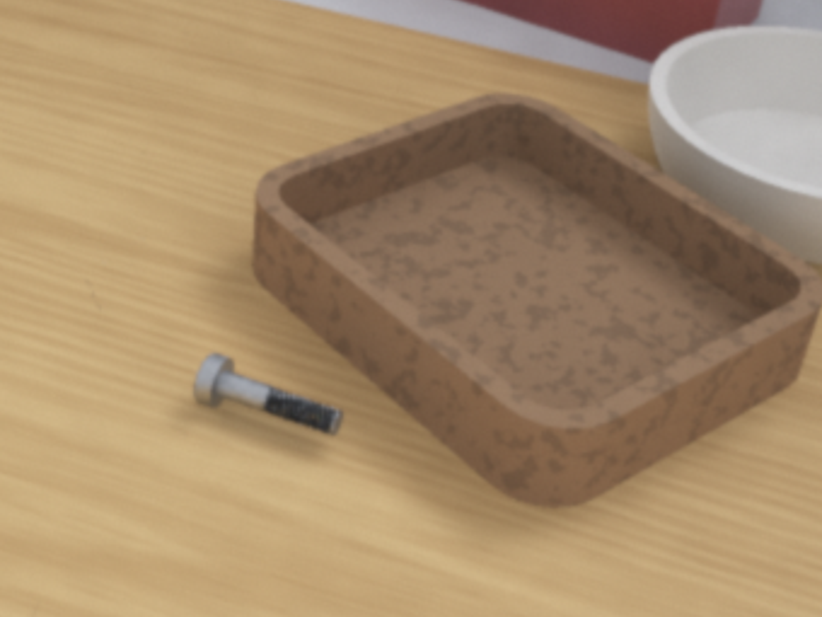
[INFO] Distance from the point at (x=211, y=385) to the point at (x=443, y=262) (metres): 0.076 metres
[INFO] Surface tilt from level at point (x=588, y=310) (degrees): 0°
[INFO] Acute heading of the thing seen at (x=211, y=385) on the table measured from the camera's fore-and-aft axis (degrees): 73°
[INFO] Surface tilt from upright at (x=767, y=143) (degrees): 90°
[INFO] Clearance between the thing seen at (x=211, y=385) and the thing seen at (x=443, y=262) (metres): 0.017 metres
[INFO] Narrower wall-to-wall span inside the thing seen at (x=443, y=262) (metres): 0.083 metres
